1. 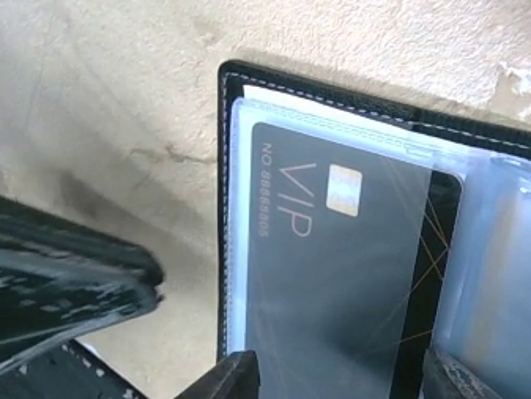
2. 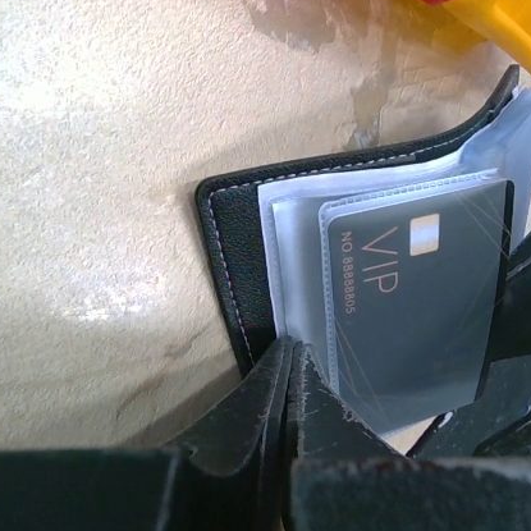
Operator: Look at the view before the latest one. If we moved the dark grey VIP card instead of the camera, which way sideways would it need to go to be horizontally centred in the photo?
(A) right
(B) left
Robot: B
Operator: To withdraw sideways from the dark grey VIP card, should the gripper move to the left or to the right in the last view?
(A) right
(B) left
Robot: B
